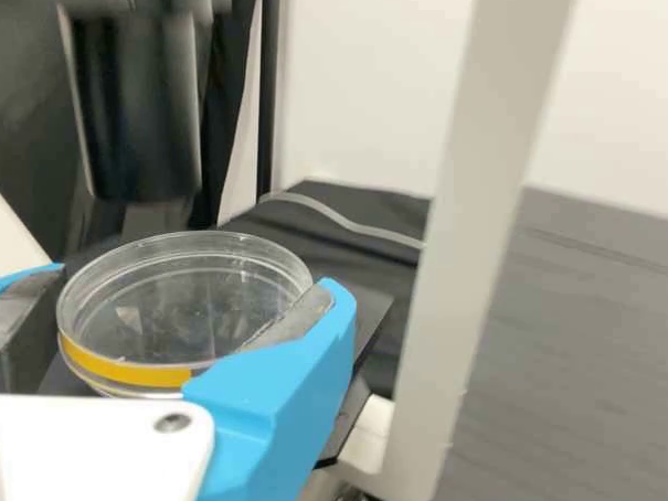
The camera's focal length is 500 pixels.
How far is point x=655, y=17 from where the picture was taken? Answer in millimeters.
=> 645 mm
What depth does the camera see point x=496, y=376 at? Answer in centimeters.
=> 30.4 cm
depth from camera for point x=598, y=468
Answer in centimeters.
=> 25.0 cm
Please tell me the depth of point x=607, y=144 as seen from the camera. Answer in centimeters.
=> 72.8 cm
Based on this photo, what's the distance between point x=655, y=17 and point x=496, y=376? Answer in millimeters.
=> 601 mm
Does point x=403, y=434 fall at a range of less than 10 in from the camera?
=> yes
